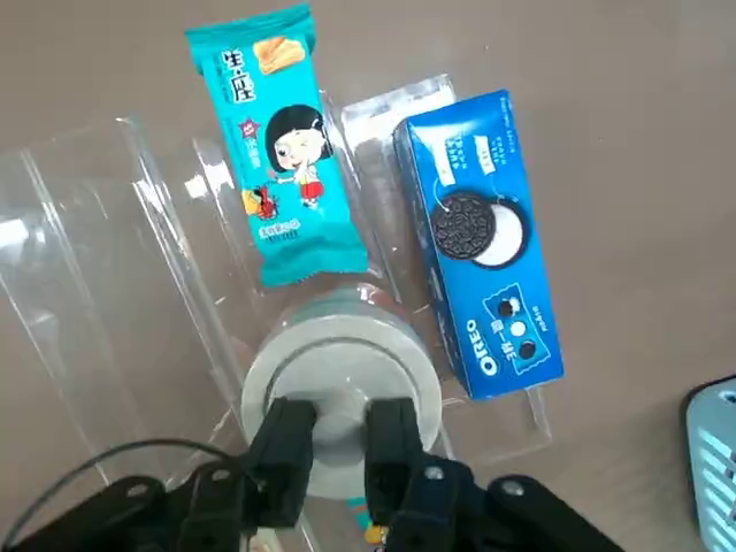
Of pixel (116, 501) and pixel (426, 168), pixel (116, 501) is higher.
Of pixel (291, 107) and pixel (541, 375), pixel (541, 375) is lower.
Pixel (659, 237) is 0.0 cm above the table.
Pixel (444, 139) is 8.3 cm above the table.
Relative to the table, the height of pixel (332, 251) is 11.6 cm.
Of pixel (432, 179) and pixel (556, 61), pixel (556, 61) is lower.
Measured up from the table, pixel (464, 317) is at 8.3 cm.
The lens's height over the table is 33.4 cm.
